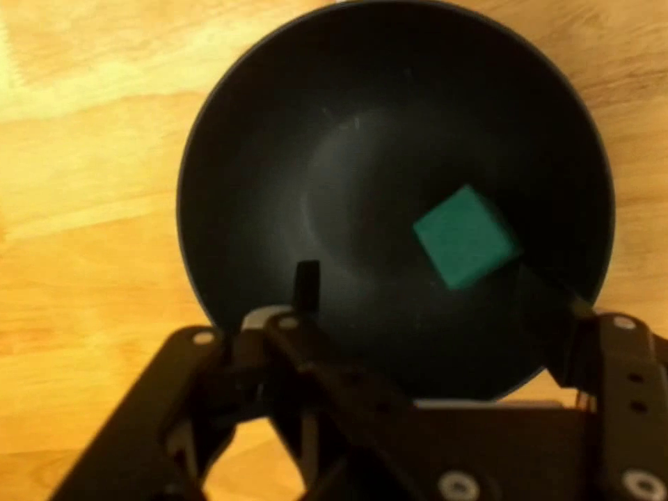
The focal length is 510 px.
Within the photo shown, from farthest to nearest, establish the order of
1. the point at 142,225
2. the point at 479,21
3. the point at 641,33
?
the point at 142,225 > the point at 641,33 > the point at 479,21

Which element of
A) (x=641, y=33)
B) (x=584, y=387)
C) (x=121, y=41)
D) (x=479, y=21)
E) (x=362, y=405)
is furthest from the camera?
(x=121, y=41)

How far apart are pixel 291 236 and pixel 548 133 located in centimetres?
13.1

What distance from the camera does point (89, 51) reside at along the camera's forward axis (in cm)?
27.9

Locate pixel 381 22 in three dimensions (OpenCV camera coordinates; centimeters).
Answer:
(1.8, -8.6, 19.3)

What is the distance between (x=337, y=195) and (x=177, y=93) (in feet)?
0.340

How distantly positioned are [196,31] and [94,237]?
13.8 cm

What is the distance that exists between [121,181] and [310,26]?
164 millimetres

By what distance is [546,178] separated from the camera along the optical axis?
216mm

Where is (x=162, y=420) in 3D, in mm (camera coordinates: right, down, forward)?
(-30, 29, 88)

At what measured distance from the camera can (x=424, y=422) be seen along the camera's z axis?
3.20 inches

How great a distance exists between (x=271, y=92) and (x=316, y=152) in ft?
0.150

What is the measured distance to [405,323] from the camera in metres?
0.267

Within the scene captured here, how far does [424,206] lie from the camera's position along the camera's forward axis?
25.8 centimetres

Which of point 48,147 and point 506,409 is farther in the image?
point 48,147

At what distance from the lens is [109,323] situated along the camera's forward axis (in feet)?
1.082

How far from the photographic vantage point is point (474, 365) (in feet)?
0.775

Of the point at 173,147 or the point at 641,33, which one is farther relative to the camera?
the point at 173,147

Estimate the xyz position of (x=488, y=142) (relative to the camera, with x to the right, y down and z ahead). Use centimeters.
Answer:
(7.1, -5.0, 23.6)

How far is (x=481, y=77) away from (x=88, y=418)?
0.336 metres

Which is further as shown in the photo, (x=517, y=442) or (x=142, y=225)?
(x=142, y=225)

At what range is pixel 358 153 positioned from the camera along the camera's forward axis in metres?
0.258

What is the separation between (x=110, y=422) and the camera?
3.45 inches
